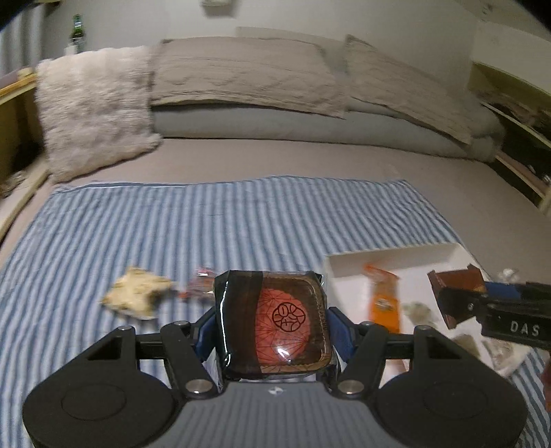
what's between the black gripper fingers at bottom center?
a brown and orange-red packet
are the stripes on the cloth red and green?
No, the stripes are blue and white.
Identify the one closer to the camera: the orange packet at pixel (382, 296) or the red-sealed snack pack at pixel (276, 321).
The red-sealed snack pack
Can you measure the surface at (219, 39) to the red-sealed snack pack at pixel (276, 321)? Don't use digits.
One hundred fourteen centimetres
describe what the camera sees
A black gripper holds a brown and orange-red packet over a blue and white striped cloth, with small packets lying on it, a white bin of items to the right and pillows along the back.
